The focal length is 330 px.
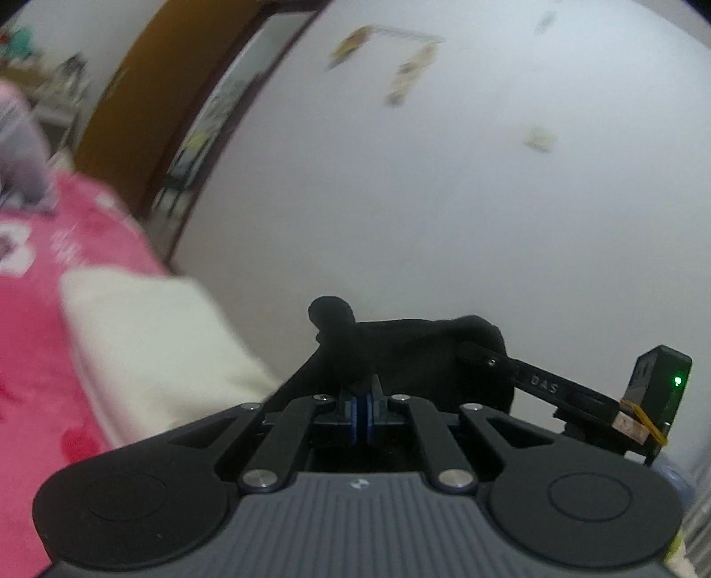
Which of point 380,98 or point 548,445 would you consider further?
point 380,98

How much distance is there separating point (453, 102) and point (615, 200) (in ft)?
2.22

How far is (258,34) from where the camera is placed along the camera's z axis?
1730 mm

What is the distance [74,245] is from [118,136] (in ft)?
5.76

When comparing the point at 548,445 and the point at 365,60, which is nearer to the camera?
the point at 548,445

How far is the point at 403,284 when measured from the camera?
108.8 cm

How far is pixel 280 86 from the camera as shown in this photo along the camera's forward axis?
142.3 centimetres

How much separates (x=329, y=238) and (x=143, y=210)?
68.78 inches

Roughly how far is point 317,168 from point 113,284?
3.666 ft

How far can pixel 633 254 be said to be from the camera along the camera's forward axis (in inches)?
30.18

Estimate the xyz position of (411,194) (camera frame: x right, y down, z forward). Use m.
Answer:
(0.187, -0.379, 1.094)

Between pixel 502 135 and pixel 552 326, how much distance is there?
655mm

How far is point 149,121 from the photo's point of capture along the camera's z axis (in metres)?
1.64

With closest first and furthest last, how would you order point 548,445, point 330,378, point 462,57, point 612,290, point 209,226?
1. point 548,445
2. point 330,378
3. point 612,290
4. point 462,57
5. point 209,226

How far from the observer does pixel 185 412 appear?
0.788 feet

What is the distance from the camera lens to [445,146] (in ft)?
3.44

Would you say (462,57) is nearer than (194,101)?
Yes

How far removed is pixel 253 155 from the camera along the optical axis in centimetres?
144.2

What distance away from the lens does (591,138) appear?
0.82m

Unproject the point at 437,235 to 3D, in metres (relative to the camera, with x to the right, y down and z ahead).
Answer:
(0.261, -0.226, 1.049)

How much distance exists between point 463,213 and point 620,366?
0.71 m

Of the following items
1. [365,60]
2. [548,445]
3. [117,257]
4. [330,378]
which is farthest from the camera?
[365,60]

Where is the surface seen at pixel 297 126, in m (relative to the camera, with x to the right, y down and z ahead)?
(-0.268, -0.811, 1.339)
